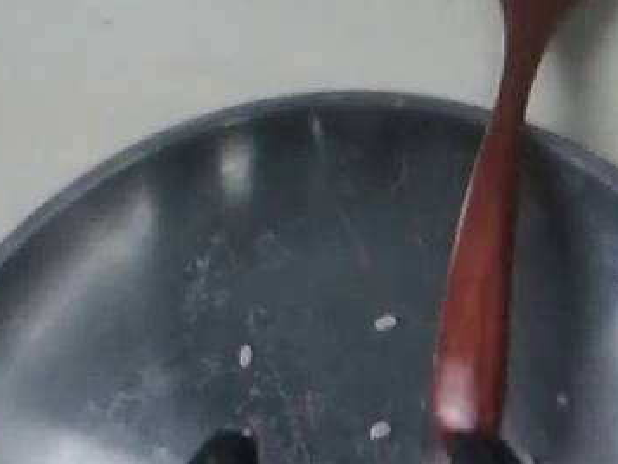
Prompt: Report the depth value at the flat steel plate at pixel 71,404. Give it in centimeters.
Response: 19.3 centimeters

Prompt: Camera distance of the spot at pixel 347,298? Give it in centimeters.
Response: 19.4 centimeters

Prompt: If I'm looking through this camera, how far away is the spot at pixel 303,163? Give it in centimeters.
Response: 20.2 centimeters

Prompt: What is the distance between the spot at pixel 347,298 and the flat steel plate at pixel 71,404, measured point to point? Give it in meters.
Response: 0.066 meters

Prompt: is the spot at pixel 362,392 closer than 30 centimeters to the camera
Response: Yes

